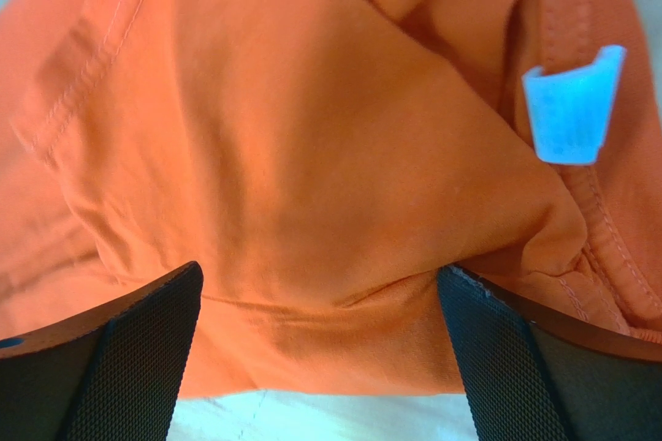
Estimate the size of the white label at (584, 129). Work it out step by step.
Physical size ≈ 2.8 cm
Edge pixels: (574, 69), (591, 164)
Size in pixels = √((591 − 574)² + (164 − 69)²) = 97 px
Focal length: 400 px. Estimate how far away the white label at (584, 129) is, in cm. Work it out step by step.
Depth = focal length × physical size ÷ size in pixels = 400 × 2.8 ÷ 97 = 11.5 cm
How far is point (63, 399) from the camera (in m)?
0.070
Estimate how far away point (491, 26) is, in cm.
11.6
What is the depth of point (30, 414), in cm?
6.3
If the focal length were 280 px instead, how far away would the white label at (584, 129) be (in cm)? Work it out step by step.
Depth = focal length × physical size ÷ size in pixels = 280 × 2.8 ÷ 97 = 8.1 cm
